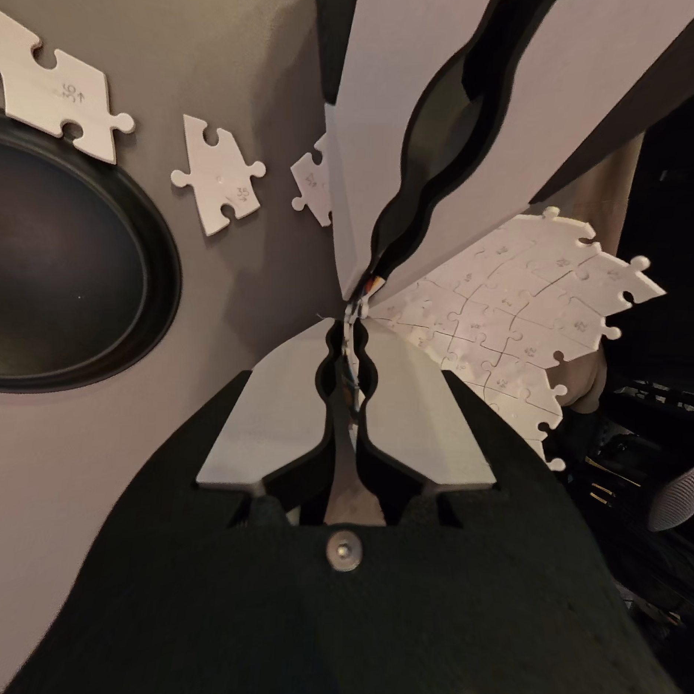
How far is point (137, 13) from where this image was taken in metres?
0.10

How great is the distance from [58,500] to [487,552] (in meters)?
0.16

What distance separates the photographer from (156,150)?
0.353 ft

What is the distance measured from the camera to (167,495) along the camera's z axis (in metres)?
0.06

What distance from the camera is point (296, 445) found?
71 millimetres

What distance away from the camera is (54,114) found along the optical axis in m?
0.09

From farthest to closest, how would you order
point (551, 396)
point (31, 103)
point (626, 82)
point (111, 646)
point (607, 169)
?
point (607, 169), point (551, 396), point (31, 103), point (626, 82), point (111, 646)

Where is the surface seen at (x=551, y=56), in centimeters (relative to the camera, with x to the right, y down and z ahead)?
(4.2, -5.9, 6.0)

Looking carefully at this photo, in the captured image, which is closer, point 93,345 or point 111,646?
point 111,646

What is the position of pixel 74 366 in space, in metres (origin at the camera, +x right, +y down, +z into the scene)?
(-0.096, 0.007, 0.105)

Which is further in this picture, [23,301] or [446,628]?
[23,301]

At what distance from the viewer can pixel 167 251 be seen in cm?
11.4

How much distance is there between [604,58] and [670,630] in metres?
1.69

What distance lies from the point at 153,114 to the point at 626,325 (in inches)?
14.62

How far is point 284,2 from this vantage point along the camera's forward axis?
0.370 feet

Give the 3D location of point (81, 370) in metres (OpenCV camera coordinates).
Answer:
(-0.097, 0.009, 0.108)

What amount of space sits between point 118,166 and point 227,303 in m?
0.06

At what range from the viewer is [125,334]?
0.11 m

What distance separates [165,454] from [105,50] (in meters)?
0.13

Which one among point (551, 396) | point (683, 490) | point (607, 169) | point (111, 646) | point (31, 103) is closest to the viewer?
point (111, 646)

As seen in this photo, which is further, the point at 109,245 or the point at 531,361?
the point at 531,361

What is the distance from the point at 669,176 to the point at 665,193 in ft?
0.04

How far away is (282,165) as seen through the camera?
0.13 metres
